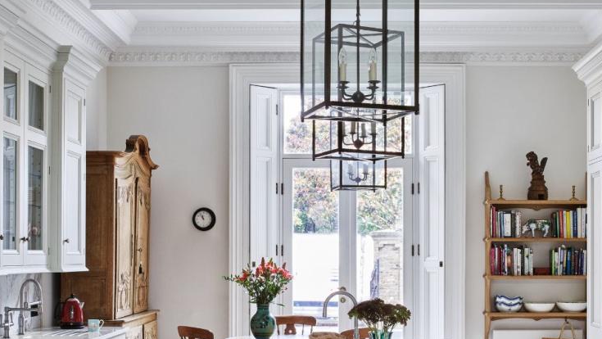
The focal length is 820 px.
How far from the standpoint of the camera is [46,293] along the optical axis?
19.8 feet

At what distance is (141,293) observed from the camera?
692cm

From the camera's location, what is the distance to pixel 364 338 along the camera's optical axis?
570 cm

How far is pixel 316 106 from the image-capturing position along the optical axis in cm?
260

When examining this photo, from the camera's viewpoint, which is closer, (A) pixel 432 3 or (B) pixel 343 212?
(A) pixel 432 3

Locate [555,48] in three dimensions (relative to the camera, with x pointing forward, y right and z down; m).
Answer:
(7.20, 2.26, -1.07)

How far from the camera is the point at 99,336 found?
5351 mm

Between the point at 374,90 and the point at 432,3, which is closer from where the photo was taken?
the point at 374,90

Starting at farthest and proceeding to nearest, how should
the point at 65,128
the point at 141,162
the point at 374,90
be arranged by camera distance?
the point at 141,162 → the point at 65,128 → the point at 374,90

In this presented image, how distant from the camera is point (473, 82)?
7328mm

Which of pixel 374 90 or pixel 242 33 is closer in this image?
pixel 374 90

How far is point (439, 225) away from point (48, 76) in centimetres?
356

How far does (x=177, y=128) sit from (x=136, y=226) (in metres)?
1.10

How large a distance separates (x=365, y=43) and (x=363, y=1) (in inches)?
5.7

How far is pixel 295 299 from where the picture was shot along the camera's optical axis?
7.52m

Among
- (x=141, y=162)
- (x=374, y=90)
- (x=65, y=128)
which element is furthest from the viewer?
(x=141, y=162)

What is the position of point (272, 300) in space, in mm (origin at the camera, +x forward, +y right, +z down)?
(5833, -202, 928)

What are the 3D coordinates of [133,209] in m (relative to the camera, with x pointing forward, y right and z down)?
(6.71, -1.34, 0.32)

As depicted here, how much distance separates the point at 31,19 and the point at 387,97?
145 inches

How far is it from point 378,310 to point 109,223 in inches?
122

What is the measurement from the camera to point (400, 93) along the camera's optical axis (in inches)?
107

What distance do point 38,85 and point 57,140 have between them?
388 mm

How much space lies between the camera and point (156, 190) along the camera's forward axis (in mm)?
7415
